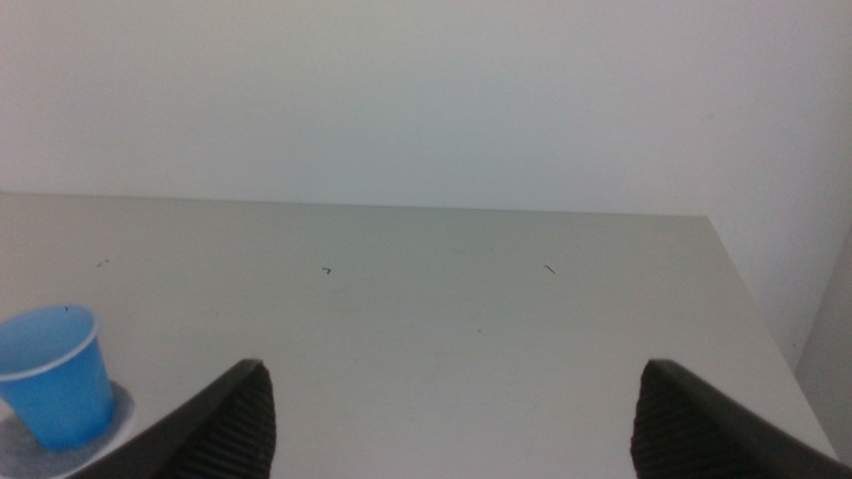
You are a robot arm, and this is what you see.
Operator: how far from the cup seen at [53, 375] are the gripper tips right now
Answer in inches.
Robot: 13.2 inches
